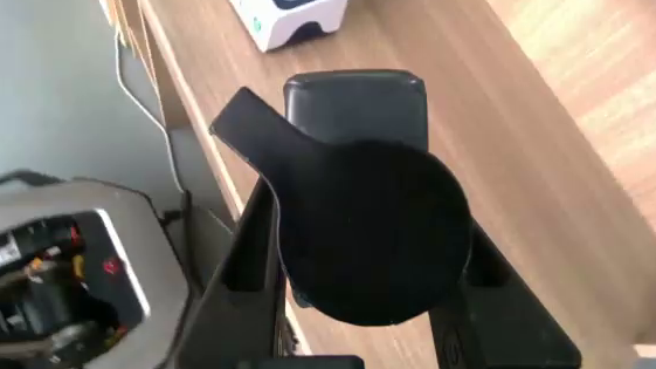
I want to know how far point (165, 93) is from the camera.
Approx. 102.6 centimeters
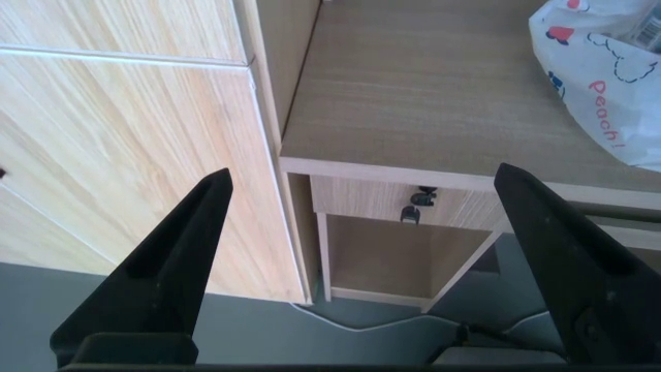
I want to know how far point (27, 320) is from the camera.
Approx. 102.6 centimeters
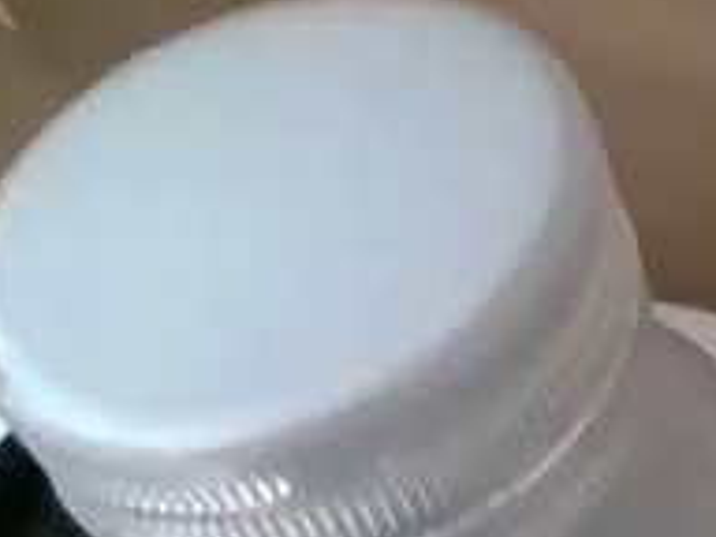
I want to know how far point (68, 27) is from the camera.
Approx. 52.2 centimeters
